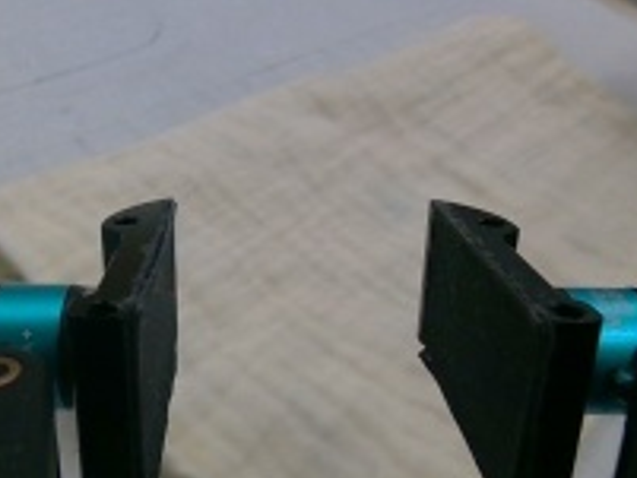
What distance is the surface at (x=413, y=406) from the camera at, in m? 0.185
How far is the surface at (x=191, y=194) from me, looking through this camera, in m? 0.214
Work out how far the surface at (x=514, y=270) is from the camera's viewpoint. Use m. 0.084
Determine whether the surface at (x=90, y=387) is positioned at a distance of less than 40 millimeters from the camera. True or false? False
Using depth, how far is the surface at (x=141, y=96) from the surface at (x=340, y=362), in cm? 12.2
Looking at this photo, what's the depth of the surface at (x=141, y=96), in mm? 241
